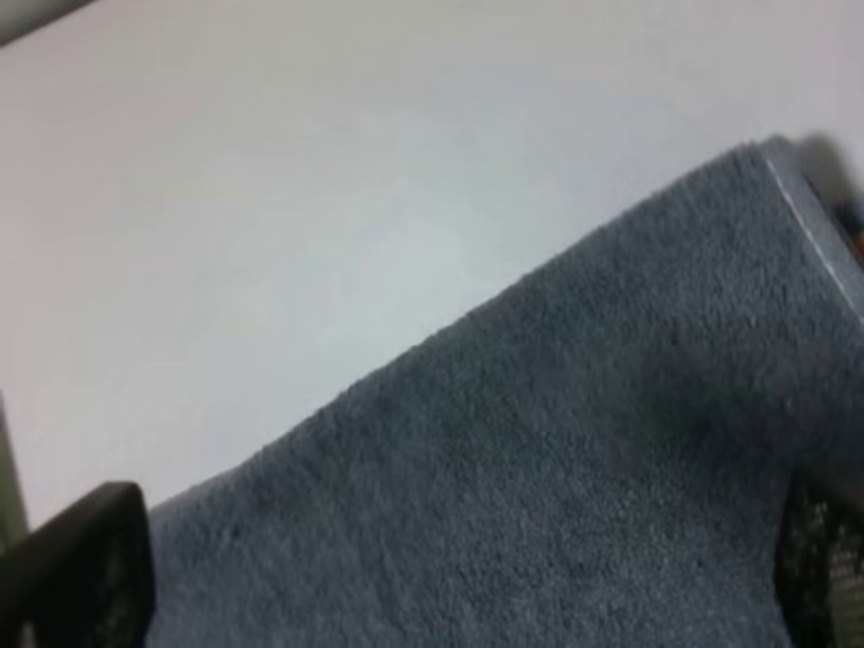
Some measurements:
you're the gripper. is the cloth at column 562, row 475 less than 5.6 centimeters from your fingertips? no
